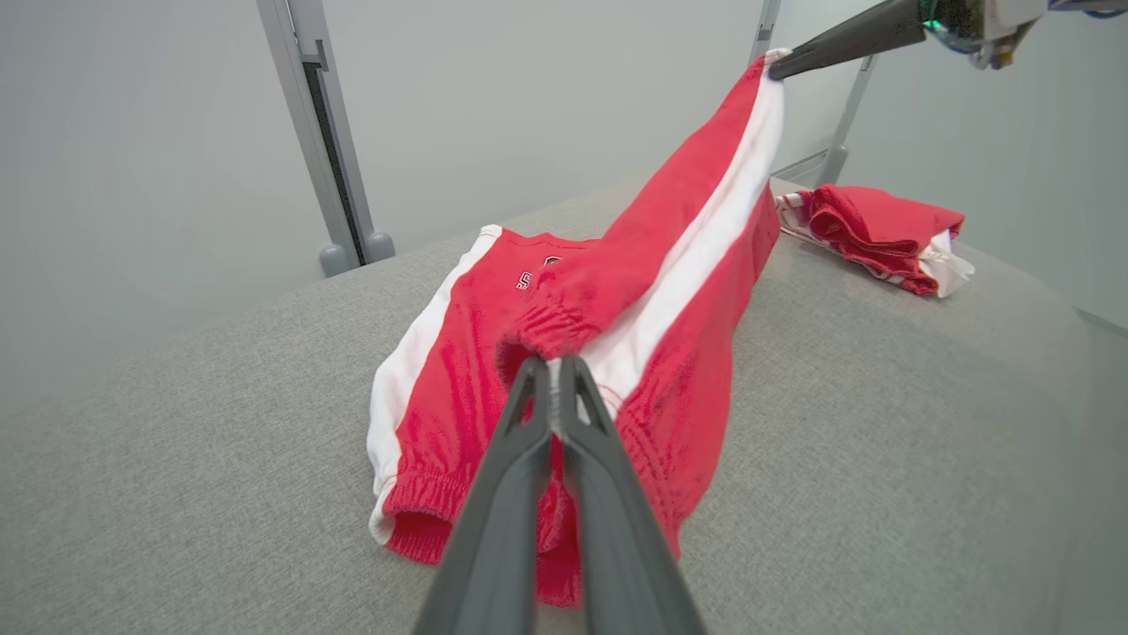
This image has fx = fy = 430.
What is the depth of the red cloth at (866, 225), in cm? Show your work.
True span ~ 10.9 cm
Opposite edges: (802, 201), (924, 248)
Span in the image = sqrt((924 - 802)**2 + (248 - 201)**2) = 131 px
Distance from the camera = focal length * true span / span in the image = 430 * 10.9 / 131 = 35.8 cm
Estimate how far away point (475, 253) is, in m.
0.367
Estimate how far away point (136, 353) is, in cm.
29.4
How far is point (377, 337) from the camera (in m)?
0.292
